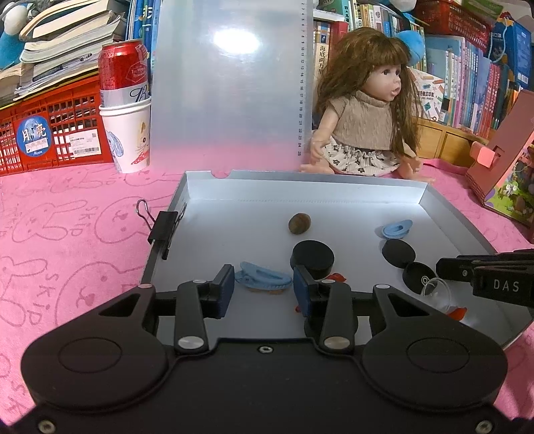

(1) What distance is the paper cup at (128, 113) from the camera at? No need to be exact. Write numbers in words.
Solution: Twenty-six centimetres
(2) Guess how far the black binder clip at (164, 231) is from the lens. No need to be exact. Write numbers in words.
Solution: Sixteen centimetres
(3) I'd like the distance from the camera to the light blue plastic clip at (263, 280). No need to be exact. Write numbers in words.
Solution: Sixteen centimetres
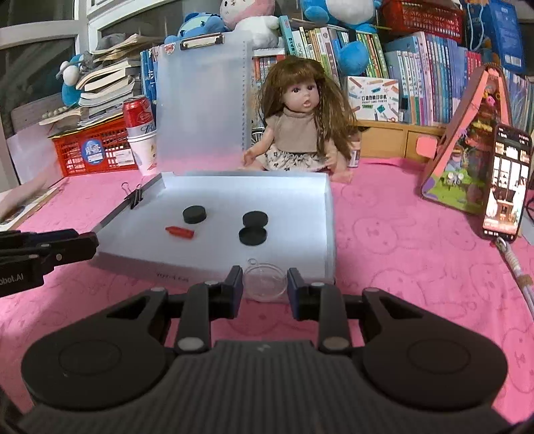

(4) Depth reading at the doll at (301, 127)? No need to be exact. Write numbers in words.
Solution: Forty-four centimetres
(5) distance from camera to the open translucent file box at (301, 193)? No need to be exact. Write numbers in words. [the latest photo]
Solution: Thirty-eight centimetres
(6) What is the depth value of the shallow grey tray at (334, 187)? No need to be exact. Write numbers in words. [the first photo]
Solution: Twenty-six centimetres
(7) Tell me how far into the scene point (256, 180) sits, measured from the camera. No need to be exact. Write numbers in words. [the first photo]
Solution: Twenty-five centimetres
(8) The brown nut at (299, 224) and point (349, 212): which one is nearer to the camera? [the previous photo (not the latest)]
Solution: The brown nut at (299, 224)
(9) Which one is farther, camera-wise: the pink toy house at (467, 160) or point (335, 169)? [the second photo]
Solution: Point (335, 169)
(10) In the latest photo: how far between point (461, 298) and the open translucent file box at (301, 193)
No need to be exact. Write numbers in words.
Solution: Twenty-seven centimetres
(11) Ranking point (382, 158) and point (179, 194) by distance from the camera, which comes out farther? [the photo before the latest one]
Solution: Point (382, 158)
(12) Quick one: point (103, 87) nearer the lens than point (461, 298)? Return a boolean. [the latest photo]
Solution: False
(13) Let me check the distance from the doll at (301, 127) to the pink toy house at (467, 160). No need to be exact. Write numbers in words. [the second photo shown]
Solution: Thirty centimetres
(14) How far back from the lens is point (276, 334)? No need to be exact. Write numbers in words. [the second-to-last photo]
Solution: Fourteen centimetres
